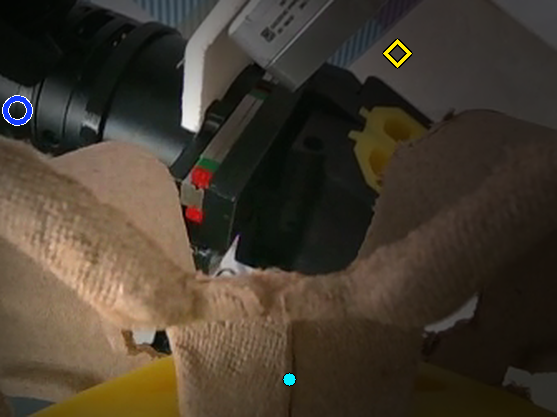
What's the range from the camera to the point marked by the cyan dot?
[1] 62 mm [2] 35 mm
[1]
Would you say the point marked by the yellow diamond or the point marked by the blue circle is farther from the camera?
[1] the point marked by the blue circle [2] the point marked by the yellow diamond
[2]
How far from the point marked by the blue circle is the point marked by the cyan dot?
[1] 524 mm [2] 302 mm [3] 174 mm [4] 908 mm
[3]
